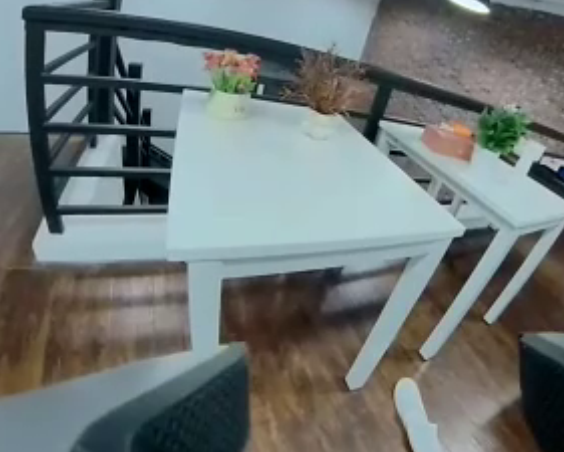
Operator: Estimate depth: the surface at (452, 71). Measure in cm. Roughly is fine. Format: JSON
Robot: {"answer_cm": 417}
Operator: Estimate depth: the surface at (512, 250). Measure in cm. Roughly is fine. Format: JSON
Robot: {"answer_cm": 203}
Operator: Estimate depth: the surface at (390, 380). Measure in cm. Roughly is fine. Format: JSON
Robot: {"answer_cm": 112}
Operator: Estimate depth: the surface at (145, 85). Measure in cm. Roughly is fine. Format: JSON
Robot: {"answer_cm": 107}
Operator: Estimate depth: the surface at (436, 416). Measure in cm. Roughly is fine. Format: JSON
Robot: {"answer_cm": 99}
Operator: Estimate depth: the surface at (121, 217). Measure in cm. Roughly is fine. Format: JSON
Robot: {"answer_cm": 151}
